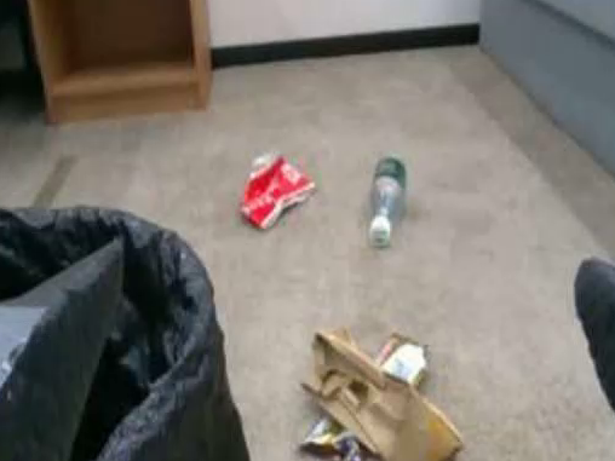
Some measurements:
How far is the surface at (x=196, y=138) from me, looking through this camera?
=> 54.2 inches.
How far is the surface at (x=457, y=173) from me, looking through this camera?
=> 45.9 inches.
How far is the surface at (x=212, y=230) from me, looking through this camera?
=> 41.1 inches.
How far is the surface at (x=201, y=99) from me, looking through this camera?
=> 60.3 inches.
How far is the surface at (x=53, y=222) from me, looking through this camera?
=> 16.5 inches.
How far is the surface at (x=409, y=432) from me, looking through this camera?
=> 23.7 inches.
